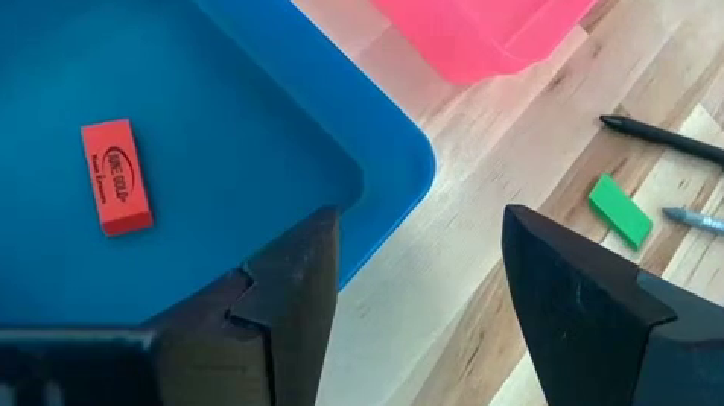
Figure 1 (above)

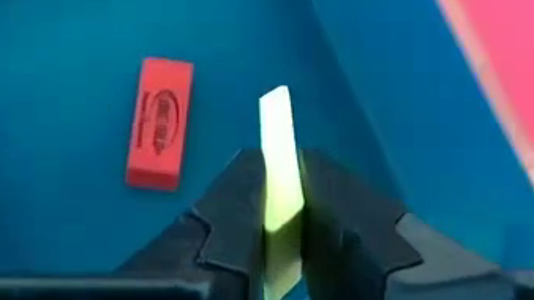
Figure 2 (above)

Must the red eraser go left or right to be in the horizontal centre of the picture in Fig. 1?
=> right
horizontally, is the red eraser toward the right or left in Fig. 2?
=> left
